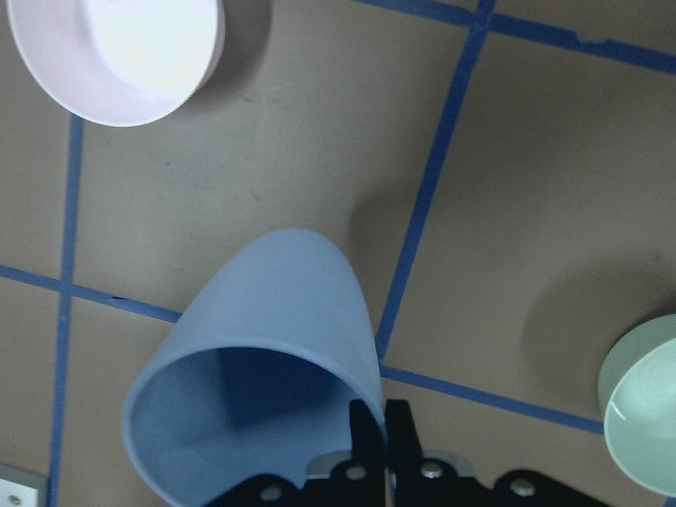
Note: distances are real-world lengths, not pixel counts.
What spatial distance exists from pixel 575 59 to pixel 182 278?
0.289 meters

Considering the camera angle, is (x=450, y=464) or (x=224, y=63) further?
(x=224, y=63)

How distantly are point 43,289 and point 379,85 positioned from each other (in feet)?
0.952

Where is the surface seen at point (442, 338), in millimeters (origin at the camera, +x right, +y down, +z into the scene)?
(71, 58, 344)

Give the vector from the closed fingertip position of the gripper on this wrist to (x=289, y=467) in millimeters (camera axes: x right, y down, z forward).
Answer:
(-30, 17, 12)

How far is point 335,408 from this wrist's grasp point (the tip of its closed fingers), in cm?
3.1

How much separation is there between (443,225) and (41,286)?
30.1cm

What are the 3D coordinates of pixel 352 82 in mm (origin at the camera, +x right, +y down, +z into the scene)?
(7, -105, 298)

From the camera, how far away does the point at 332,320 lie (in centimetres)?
14.7

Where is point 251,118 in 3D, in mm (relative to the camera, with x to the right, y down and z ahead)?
(-57, -87, 312)

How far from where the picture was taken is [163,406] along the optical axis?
0.527 ft

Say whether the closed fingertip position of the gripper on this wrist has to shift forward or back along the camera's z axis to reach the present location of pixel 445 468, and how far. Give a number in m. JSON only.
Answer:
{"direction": "back", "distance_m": 0.046}

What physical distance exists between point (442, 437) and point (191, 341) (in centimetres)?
29.1

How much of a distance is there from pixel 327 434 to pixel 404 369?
18.2 cm

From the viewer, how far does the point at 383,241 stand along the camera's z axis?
32.7 cm

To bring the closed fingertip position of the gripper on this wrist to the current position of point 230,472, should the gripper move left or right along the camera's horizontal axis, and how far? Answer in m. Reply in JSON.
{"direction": "left", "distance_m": 0.050}

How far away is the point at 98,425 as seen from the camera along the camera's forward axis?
1.326 ft

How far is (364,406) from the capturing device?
151 mm

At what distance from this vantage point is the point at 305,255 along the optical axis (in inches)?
7.14

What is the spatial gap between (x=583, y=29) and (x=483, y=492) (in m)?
0.265

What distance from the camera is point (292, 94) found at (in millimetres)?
304

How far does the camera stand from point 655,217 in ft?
0.988

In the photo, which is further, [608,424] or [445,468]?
[608,424]

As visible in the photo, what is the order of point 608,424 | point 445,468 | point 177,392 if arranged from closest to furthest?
point 445,468, point 177,392, point 608,424

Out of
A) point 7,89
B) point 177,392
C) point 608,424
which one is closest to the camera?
point 177,392

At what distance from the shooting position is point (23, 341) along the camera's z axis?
38.8 centimetres
